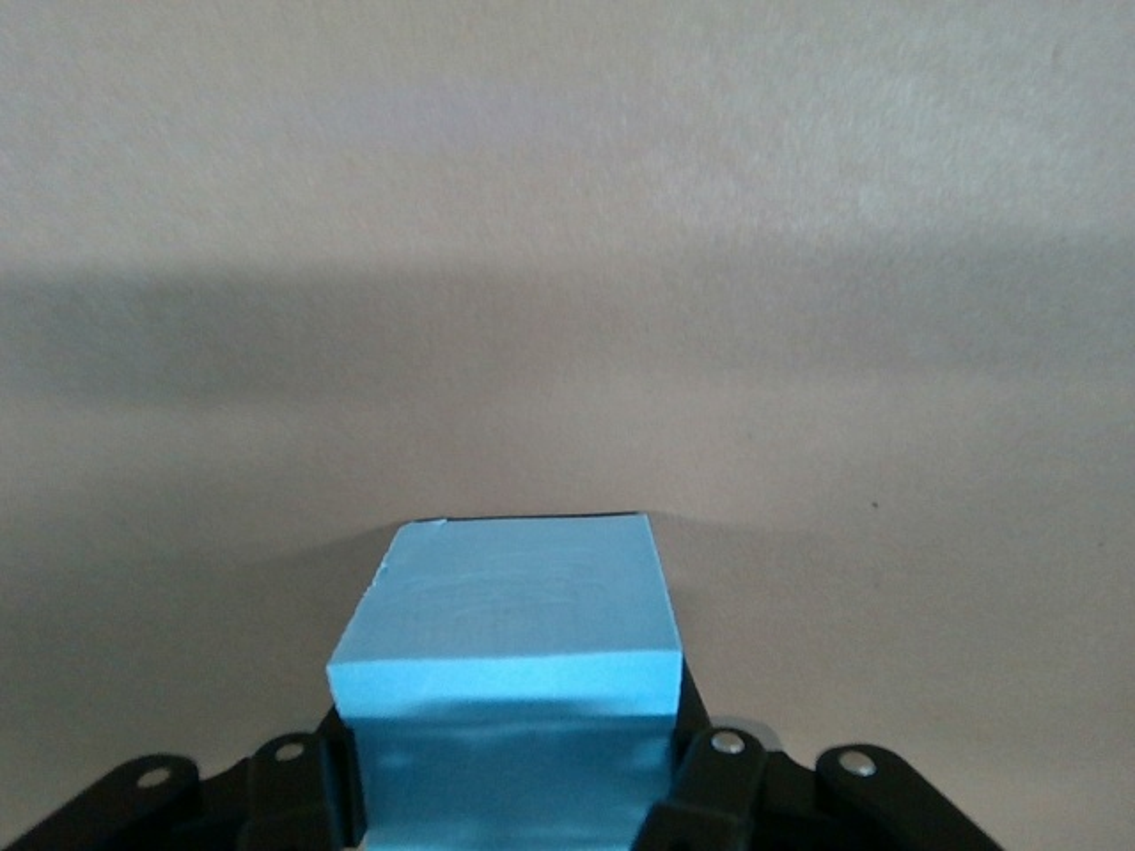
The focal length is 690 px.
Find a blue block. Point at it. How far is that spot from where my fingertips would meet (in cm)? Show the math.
Where the fingertips would meet: pixel (526, 678), depth ≈ 16.4 cm
Blue block: pixel (506, 663), depth ≈ 11.8 cm
Forward = object depth - fingertip depth = 11.8 - 16.4 = -4.6 cm
Right of the fingertips ≈ -0.1 cm
Down from the fingertips ≈ -1.9 cm
Total distance = √(forward² + right² + down²) = √((-4.6)² + (-0.1)² + (-1.9)²) = 5.0 cm
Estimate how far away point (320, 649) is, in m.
0.184
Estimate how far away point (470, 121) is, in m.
0.150
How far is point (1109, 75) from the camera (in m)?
0.150
